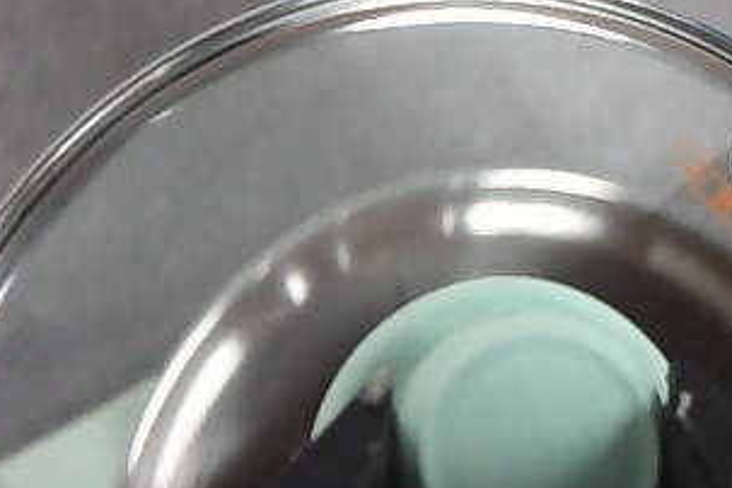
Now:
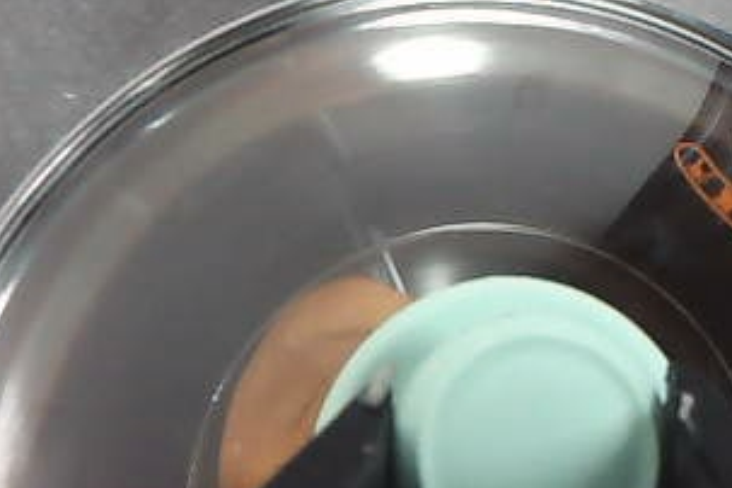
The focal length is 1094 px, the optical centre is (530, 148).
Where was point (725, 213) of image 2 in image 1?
moved
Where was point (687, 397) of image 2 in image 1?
on the gripper
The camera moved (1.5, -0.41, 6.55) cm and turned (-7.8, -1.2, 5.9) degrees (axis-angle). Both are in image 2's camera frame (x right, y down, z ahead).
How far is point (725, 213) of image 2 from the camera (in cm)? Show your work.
Same point in image 1: it moved, so can't triangulate
Estimated depth ~ 17.6 cm
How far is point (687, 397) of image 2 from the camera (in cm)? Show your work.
Same point in image 1: it moves with the camera, so can't triangulate
Estimated depth ~ 11.2 cm
